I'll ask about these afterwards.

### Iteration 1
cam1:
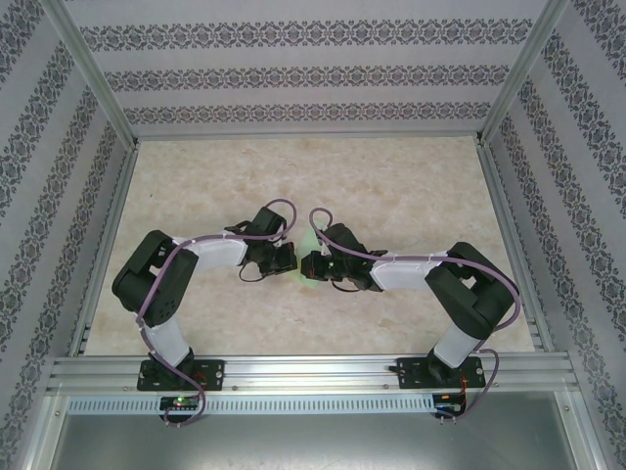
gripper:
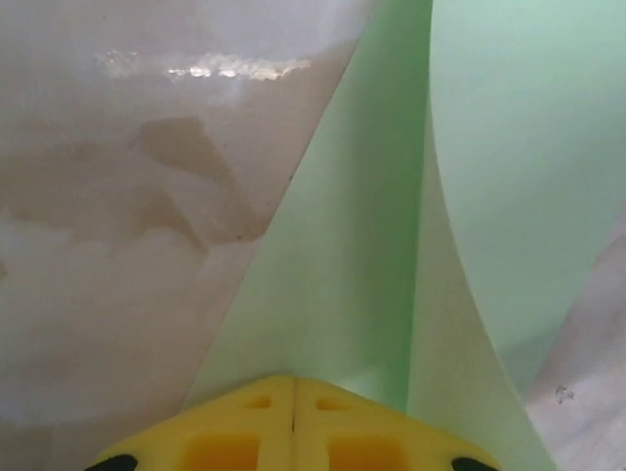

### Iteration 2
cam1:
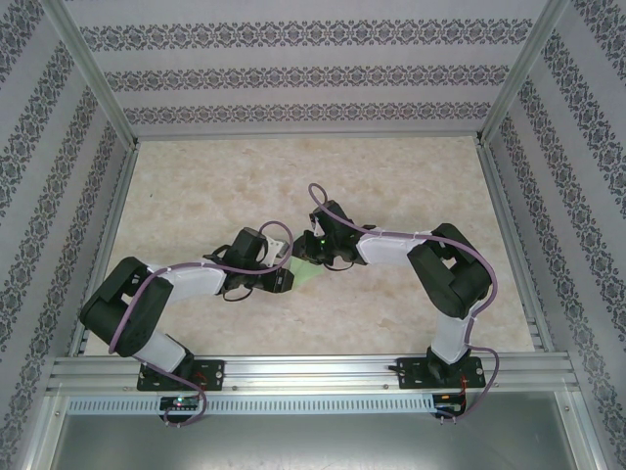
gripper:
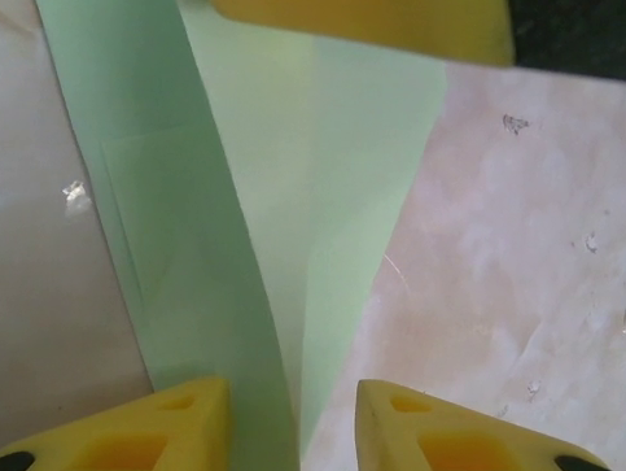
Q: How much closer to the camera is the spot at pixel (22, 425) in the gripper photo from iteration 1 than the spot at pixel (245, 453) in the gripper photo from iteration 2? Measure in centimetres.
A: 3.6 cm
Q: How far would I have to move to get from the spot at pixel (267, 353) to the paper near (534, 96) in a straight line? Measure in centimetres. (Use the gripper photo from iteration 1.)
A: 7.6 cm
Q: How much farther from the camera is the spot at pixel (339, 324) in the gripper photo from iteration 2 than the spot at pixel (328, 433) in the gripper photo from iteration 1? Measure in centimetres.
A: 4.7 cm
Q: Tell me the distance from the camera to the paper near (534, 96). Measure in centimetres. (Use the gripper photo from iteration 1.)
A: 10.8 cm
